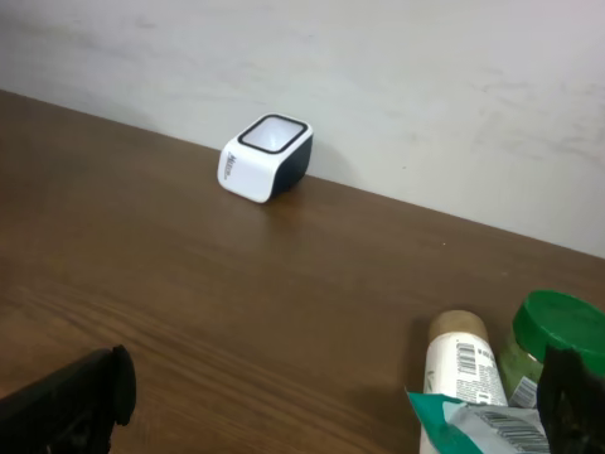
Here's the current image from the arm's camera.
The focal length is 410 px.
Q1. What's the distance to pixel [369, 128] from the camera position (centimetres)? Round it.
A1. 59

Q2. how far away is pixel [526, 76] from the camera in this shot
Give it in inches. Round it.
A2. 19

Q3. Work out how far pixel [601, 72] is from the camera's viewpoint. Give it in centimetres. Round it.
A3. 46

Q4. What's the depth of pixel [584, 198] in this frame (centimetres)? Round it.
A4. 52

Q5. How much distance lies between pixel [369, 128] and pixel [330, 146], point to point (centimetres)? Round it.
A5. 7

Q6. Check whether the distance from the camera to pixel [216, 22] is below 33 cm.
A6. no

